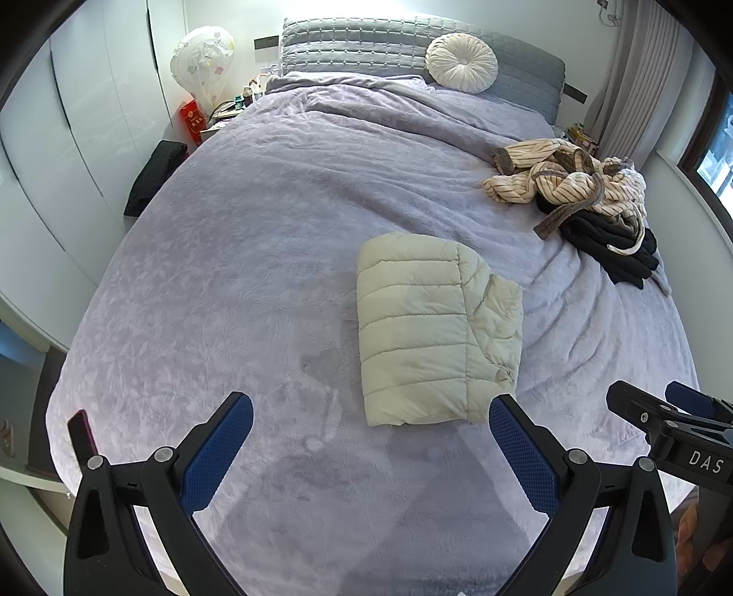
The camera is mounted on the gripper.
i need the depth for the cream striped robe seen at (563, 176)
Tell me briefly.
Somewhere near 60.2 cm.

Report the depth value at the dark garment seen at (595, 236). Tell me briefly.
The depth is 58.3 cm.

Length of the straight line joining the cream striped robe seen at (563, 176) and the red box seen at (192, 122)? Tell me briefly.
220.2 cm or so.

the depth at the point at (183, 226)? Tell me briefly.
The depth is 58.9 cm.

